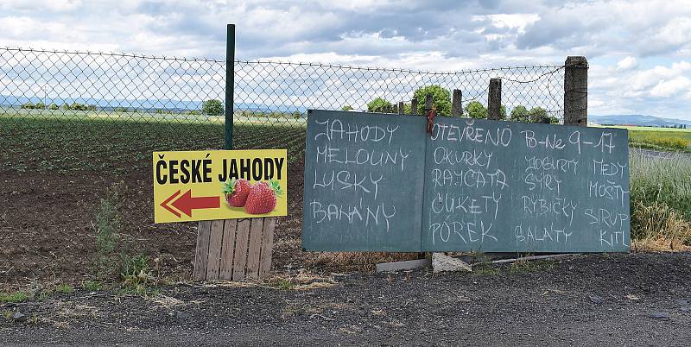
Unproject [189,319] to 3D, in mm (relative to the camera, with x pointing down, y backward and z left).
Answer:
(1053, -5570, 1122)

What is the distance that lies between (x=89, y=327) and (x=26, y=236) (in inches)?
186

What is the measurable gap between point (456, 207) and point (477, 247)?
49 cm

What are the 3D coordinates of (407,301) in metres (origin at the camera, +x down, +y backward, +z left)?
(1.03, -6.21, -0.50)

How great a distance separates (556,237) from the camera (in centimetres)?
835

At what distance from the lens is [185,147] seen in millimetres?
26906

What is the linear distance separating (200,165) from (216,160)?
0.14m

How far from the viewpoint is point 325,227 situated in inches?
290

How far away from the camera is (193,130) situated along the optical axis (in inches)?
1529

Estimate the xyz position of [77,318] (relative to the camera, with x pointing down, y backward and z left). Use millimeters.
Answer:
(1038, -5520, 1912)

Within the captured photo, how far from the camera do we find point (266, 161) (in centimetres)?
706

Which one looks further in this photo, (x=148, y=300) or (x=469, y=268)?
(x=469, y=268)

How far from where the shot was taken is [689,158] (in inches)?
506

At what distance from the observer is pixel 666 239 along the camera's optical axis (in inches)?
368

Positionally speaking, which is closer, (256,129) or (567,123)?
(567,123)

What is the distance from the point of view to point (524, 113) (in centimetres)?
928

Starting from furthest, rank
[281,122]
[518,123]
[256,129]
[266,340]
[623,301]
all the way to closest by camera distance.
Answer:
[256,129], [281,122], [518,123], [623,301], [266,340]

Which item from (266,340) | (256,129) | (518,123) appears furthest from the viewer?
(256,129)

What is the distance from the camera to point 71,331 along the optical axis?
5.25m

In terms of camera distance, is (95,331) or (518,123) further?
(518,123)

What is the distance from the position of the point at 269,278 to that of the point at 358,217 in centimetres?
105

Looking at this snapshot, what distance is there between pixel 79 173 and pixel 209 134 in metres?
19.7

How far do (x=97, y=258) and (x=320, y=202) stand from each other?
2520 millimetres
